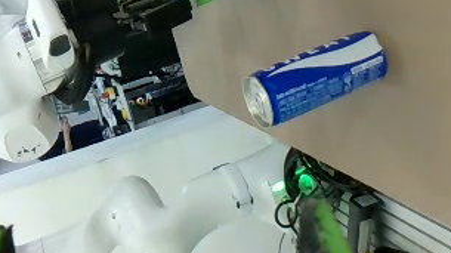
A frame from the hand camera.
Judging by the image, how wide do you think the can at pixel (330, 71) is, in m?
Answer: Approx. 0.050m
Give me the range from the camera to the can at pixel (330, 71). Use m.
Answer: Approx. 0.464m
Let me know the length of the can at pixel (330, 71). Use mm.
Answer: Approx. 140mm
